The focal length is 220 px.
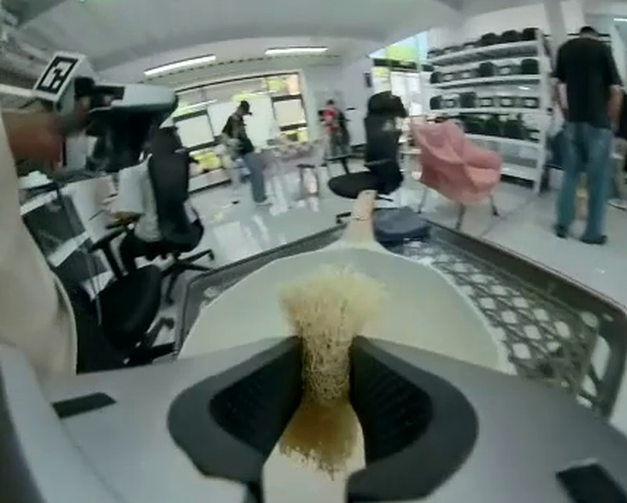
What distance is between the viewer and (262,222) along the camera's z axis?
2640mm

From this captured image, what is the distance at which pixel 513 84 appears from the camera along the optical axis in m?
1.716

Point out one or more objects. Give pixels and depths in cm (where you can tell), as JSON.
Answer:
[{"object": "pan", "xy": [428, 301], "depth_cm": 23.8}, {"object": "scrubber", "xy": [331, 315]}]

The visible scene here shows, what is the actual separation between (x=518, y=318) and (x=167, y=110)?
567 millimetres

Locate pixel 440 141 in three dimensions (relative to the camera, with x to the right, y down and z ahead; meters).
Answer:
(1.236, -1.065, 1.792)

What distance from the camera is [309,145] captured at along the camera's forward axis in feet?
8.357

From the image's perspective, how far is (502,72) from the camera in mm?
1730

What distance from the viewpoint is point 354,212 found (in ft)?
1.285

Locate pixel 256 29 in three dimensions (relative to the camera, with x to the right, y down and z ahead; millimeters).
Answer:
(-1024, -3621, 2596)

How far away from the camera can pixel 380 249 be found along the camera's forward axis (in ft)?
1.034

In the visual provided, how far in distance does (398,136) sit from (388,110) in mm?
276

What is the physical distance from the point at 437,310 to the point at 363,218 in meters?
0.200

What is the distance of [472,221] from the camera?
172.4 cm

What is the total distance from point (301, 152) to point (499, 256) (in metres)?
2.609

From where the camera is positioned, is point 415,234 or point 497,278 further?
point 415,234

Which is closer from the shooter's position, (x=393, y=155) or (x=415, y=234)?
(x=415, y=234)

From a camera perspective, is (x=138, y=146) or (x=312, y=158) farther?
(x=312, y=158)

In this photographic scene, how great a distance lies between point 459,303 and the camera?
20.3 cm
